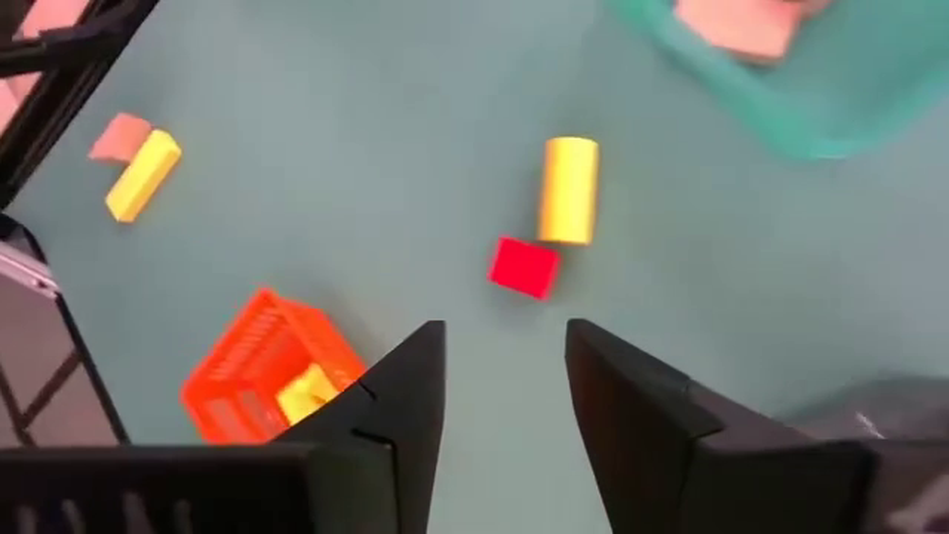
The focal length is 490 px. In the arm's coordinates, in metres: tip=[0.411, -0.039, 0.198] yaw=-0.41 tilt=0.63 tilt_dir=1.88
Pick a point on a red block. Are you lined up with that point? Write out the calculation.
Red block: at (525, 261)
Spot straight below the gripper: (633, 327)
Error right in the image ≈ -0.058 m
Error up in the image ≈ 0.039 m
Image right, in the arm's axes = (cos(yaw), sin(yaw)) = (cos(-0.41), sin(-0.41)) = (0.917, -0.399)
Image up, in the arm's axes = (-sin(yaw), cos(yaw)) = (0.399, 0.917)
Move = error right * image right + error up * image up = -0.058 * (0.917, -0.399) + 0.039 * (0.399, 0.917) = (-0.038, 0.059) m
Goal = tip + move = (0.411, -0.039) + (-0.038, 0.059) = (0.373, 0.020) m
Distance to move = sqrt((-0.038)^2 + 0.059^2) = 0.070 m
Lined up (within 0.02 m)? 0.070 >= 0.02, so no
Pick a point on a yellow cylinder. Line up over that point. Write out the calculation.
Yellow cylinder: at (571, 160)
Spot straight below the gripper: (633, 327)
Error right in the image ≈ -0.028 m
Error up in the image ≈ 0.096 m
Image right, in the arm's axes = (cos(yaw), sin(yaw)) = (cos(-0.41), sin(-0.41)) = (0.917, -0.399)
Image up, in the arm's axes = (-sin(yaw), cos(yaw)) = (0.399, 0.917)
Move = error right * image right + error up * image up = -0.028 * (0.917, -0.399) + 0.096 * (0.399, 0.917) = (0.013, 0.099) m
Goal = tip + move = (0.411, -0.039) + (0.013, 0.099) = (0.424, 0.060) m
Distance to move = sqrt(0.013^2 + 0.099^2) = 0.100 m
Already lined up (within 0.02 m)? 0.100 >= 0.02, so no
